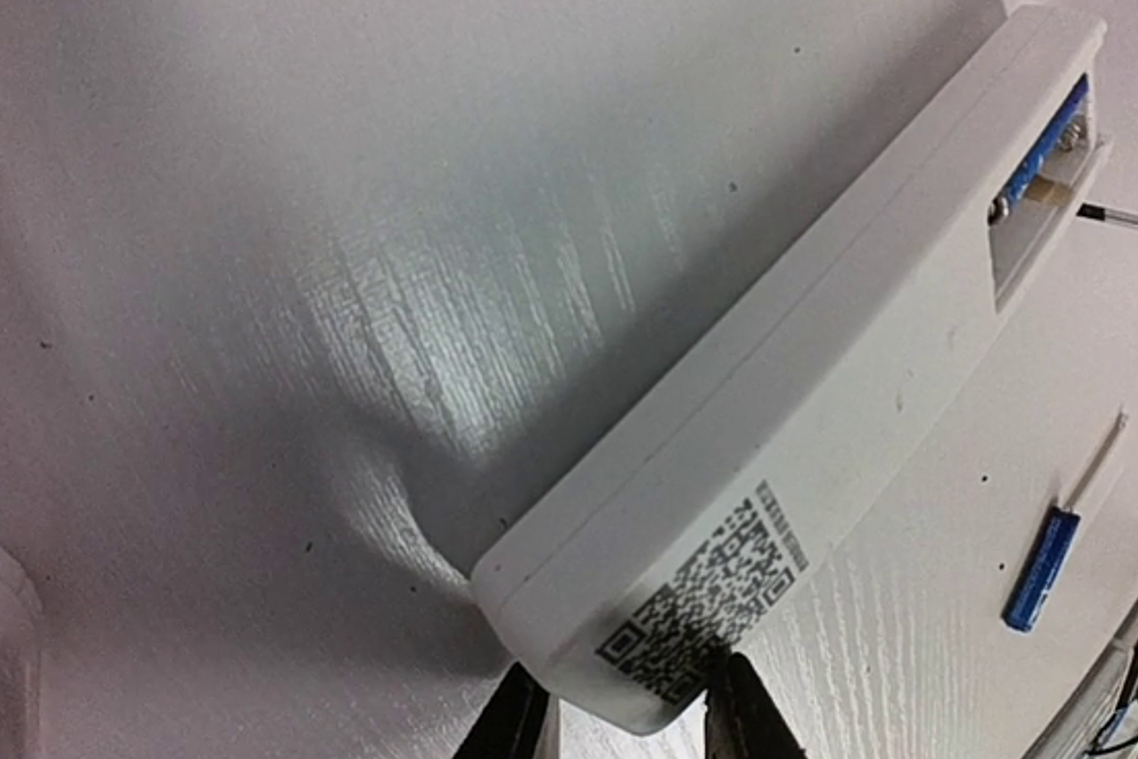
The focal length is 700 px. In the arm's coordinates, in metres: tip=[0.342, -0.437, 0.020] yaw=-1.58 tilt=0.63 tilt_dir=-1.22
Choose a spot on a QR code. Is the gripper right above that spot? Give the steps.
QR code: at (737, 576)
Spot straight below the gripper: (625, 691)
Gap right in the image ≈ 0.009 m
Gap up in the image ≈ 0.024 m
Image right, in the arm's axes = (cos(yaw), sin(yaw)) = (cos(-1.58), sin(-1.58)) = (-0.009, -1.000)
Image up, in the arm's axes = (-sin(yaw), cos(yaw)) = (1.000, -0.009)
Move = gap right × image right + gap up × image up = 0.009 × (-0.009, -1.000) + 0.024 × (1.000, -0.009) = (0.024, -0.009) m
New position = tip + move = (0.342, -0.437) + (0.024, -0.009) = (0.366, -0.446) m
Distance to move = √(0.024² + (-0.009)²) = 0.026 m
Lined up (within 0.02 m)? 0.026 ≥ 0.02, so no
